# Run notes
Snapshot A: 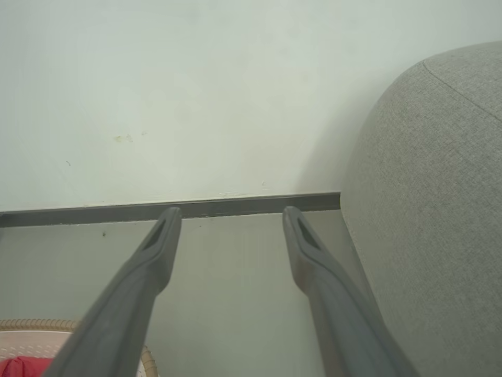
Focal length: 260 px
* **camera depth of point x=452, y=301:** 179 millimeters
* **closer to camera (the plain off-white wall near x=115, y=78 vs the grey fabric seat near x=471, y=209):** The grey fabric seat
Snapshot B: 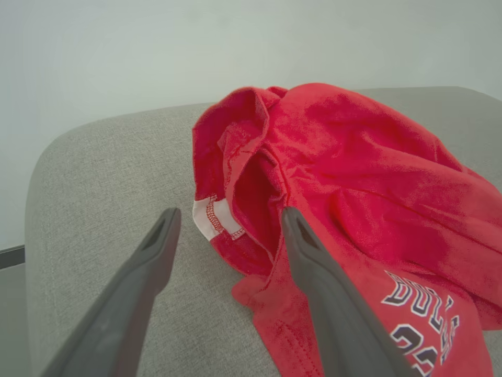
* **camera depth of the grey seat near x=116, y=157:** 218 millimeters
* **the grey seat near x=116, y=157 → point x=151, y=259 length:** 174 millimeters
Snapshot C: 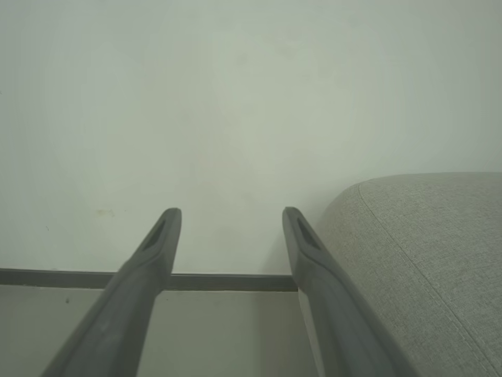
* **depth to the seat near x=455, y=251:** 212 millimeters
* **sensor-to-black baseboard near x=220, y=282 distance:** 548 millimeters
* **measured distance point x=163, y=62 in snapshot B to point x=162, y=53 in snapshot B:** 11 millimeters
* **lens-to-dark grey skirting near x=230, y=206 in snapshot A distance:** 537 millimeters
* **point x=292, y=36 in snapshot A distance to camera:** 332 millimeters
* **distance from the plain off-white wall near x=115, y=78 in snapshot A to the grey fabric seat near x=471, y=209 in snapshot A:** 429 millimeters
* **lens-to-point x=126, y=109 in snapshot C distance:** 371 millimeters
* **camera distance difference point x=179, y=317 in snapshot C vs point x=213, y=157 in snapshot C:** 93 millimeters
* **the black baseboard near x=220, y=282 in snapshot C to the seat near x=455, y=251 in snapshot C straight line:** 438 millimeters
